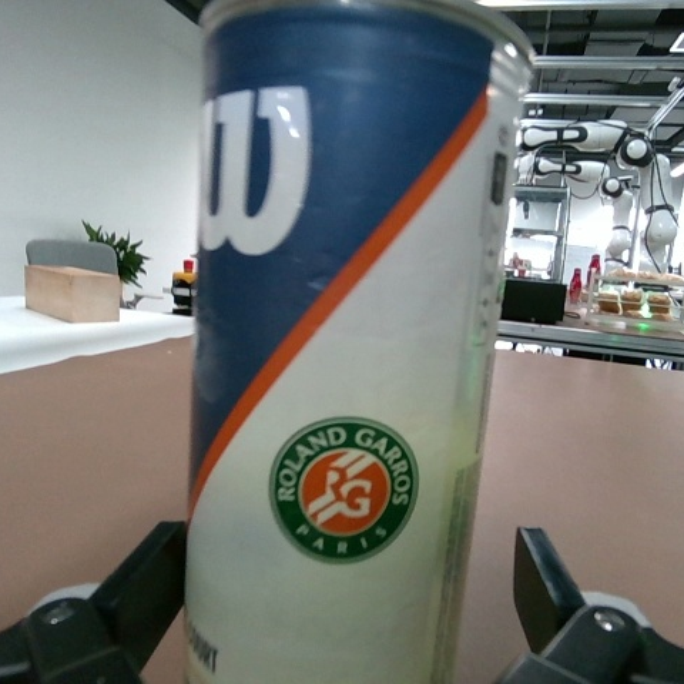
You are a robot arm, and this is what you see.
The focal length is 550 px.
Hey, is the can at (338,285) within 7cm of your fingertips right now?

No.

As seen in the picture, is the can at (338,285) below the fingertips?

No.

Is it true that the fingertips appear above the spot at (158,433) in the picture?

No.

